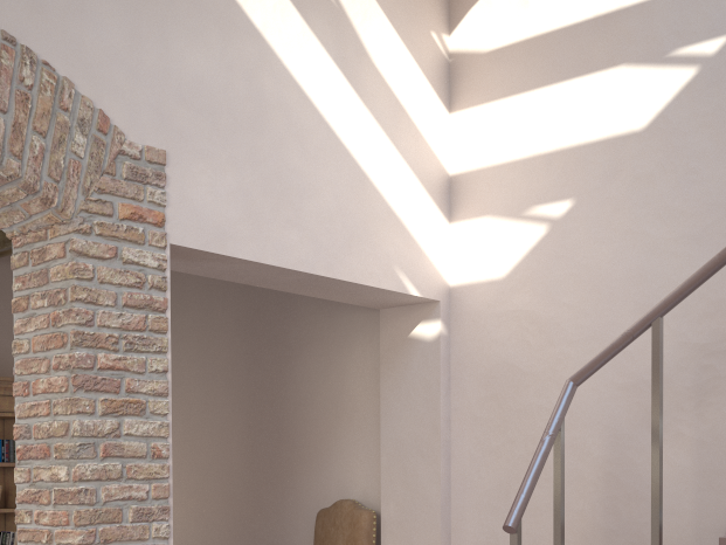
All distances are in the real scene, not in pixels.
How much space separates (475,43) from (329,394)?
6.37 feet

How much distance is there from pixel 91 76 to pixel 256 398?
2.79 metres

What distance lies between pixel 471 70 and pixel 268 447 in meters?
2.33

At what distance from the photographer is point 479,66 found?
18.6 ft

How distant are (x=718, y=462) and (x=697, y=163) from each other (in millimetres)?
1290

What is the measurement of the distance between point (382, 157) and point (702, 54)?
1.43 m

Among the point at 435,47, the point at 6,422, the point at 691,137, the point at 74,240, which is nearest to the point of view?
the point at 74,240

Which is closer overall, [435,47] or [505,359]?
[505,359]

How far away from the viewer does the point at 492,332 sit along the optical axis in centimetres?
537

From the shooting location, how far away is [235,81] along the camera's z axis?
178 inches

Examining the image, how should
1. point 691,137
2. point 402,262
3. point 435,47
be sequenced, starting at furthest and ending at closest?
1. point 435,47
2. point 402,262
3. point 691,137

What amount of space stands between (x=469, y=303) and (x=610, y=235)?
2.60 feet

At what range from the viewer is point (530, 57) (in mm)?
5485

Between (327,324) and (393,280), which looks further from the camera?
(327,324)

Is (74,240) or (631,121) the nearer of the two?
(74,240)

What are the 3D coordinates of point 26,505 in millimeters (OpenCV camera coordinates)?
(-1244, 842, 3779)

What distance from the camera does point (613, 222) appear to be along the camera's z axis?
5.06 m

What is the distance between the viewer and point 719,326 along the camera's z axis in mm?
4664

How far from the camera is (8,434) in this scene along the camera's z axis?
6.55 m

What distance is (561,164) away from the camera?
5.28 m

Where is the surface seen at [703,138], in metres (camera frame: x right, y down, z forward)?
(1.45, -0.54, 4.87)

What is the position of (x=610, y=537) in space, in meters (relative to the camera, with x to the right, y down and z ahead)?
(1.14, 1.20, 4.79)

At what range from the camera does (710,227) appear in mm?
4770
